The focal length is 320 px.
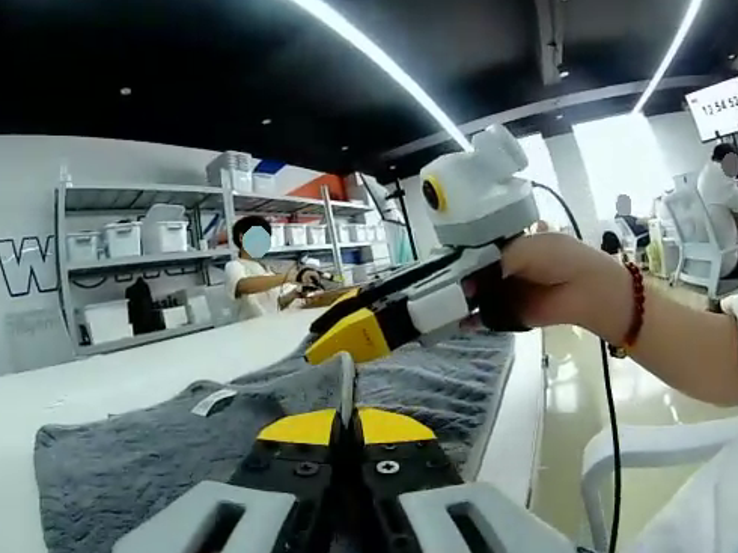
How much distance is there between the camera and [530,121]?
14.781 ft

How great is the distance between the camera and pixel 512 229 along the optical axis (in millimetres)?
192

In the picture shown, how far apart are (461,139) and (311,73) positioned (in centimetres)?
285.0

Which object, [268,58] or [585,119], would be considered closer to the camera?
[268,58]

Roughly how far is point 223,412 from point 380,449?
0.257 metres

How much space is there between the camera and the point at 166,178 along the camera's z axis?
2.646m

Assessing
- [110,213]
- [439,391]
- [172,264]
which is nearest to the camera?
[439,391]

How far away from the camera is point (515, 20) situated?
2.215 meters

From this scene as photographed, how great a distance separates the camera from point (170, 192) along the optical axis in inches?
86.20

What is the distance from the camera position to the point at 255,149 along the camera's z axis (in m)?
3.602

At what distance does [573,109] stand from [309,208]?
181.71 inches

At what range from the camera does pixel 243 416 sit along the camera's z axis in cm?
25.8

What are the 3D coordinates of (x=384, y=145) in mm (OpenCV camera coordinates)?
(270, -2014, 4633)

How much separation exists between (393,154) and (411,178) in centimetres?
102.1

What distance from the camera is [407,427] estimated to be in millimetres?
92

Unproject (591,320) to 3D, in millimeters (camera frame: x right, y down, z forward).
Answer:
(161, 32, 188)

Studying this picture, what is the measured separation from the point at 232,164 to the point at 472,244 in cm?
306.2

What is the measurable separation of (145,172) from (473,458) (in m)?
3.389

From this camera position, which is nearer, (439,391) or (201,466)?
(201,466)

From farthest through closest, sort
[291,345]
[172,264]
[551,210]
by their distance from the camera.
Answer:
[551,210] → [172,264] → [291,345]

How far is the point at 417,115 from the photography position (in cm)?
401.7

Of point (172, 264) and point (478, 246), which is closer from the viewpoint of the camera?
point (478, 246)

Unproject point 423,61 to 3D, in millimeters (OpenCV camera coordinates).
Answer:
(654, -2332, 2874)
